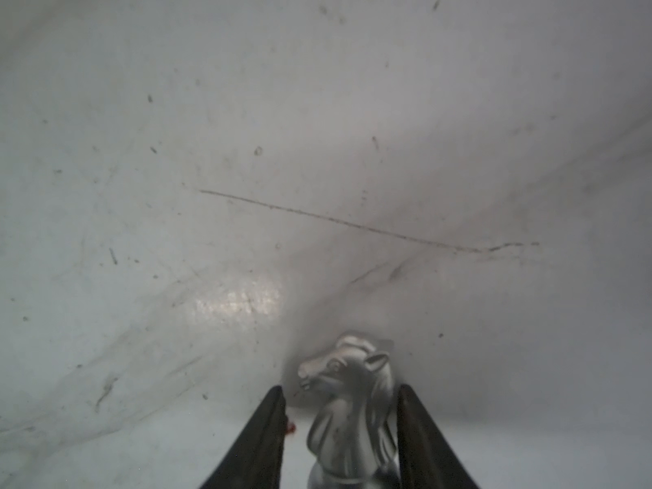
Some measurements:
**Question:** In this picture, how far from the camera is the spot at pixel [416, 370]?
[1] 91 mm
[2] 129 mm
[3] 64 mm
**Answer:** [1]

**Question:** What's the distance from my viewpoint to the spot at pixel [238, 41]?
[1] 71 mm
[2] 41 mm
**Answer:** [1]

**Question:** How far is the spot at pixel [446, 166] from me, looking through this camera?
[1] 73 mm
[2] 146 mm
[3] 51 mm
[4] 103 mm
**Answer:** [1]

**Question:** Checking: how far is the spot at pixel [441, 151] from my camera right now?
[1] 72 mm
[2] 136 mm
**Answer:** [1]

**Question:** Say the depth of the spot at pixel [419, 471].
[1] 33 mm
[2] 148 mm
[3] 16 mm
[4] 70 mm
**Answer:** [4]

